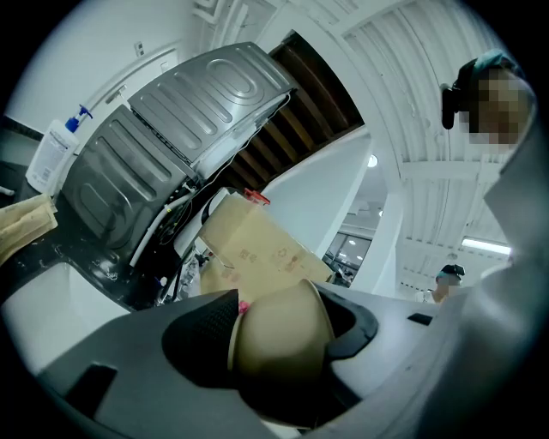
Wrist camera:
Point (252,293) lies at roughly 38.0 centimetres from the camera.
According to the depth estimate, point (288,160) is 174.7 centimetres from the camera.
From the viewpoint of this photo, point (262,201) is 66.9 centimetres away.
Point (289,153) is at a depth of 164.1 centimetres.
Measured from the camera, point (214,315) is 7.0 centimetres away.
